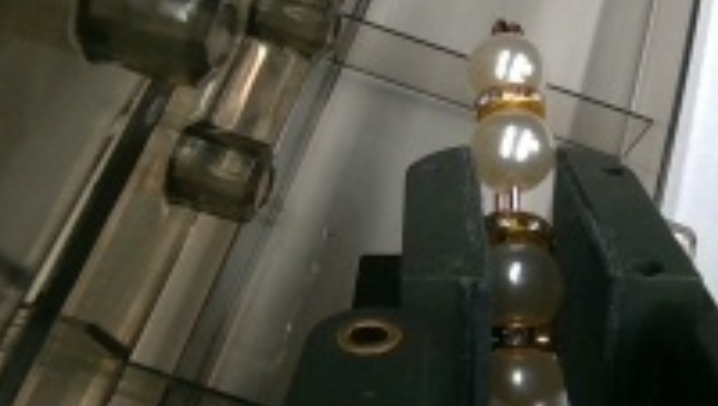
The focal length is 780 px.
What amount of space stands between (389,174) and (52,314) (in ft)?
0.272

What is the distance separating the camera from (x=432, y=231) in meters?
0.084

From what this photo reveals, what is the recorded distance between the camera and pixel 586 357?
0.079 m

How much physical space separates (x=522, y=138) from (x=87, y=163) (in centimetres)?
4.9

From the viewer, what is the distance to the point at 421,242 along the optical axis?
0.269 feet

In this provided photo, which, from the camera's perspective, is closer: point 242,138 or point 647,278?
point 647,278

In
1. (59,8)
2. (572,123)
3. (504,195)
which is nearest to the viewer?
(59,8)

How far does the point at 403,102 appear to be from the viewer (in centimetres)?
16.1

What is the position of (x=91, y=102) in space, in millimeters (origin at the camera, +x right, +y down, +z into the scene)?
(-25, -10, 76)

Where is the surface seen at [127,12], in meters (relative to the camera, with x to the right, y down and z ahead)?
(-0.019, -0.016, 0.067)

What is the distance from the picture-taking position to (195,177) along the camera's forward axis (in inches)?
3.87

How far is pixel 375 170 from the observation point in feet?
0.512

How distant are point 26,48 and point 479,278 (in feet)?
0.143

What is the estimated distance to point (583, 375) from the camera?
8.0cm

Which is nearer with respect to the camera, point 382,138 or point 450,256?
point 450,256

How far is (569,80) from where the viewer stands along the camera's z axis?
0.538ft

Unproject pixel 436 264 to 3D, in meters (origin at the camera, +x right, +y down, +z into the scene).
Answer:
(0.008, 0.006, 0.078)

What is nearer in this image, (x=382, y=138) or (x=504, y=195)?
(x=504, y=195)

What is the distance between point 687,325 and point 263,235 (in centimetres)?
9.3

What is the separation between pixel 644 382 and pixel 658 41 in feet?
0.368

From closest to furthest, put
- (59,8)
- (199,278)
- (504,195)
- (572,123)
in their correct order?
(59,8), (504,195), (199,278), (572,123)

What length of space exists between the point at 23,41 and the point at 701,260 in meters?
0.132

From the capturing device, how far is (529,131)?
9.5 cm
